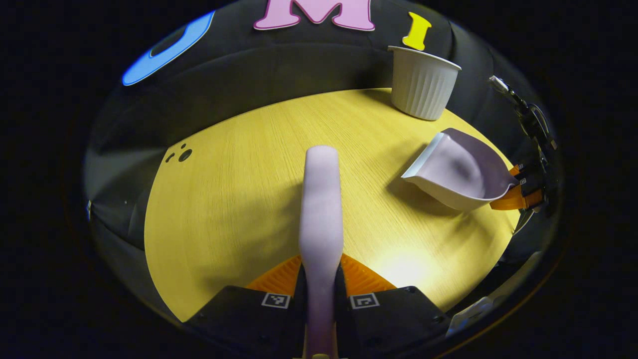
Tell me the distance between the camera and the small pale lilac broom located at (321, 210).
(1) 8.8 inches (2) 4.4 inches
2

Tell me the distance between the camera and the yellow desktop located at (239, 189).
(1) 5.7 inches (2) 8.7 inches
2

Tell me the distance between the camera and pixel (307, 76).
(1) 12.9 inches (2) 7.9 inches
1

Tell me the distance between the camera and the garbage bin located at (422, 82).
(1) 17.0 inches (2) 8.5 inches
2

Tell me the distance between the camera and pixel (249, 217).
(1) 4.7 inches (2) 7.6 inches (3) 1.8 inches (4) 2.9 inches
2

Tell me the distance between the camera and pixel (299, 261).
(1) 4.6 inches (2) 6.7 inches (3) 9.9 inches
1

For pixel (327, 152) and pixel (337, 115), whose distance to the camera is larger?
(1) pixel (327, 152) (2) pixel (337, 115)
2

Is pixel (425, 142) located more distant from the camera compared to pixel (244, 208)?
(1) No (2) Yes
2

